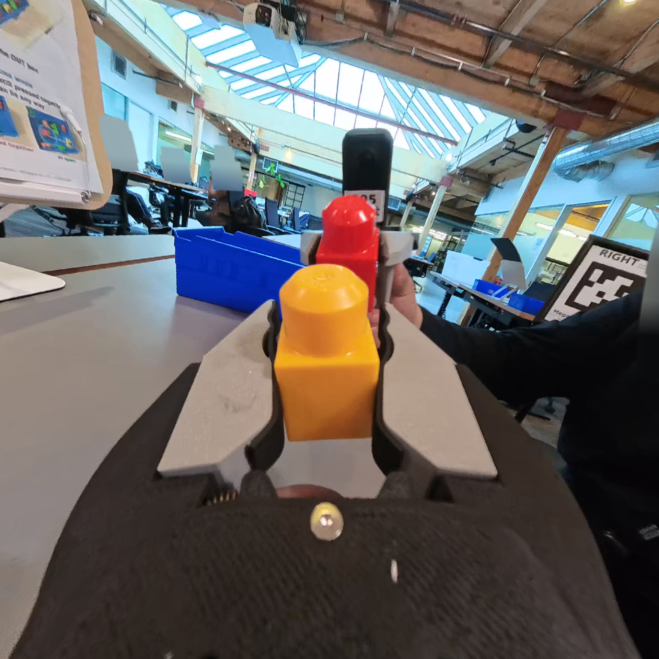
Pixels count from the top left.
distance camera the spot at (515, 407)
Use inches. 75.2 inches
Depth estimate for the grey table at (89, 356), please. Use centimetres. 25.5 centimetres
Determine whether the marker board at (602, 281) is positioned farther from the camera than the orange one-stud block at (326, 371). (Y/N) Y
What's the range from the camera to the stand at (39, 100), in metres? 0.282 metres
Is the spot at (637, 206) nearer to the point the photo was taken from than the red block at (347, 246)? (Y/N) N
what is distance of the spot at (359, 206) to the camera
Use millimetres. 133 millimetres
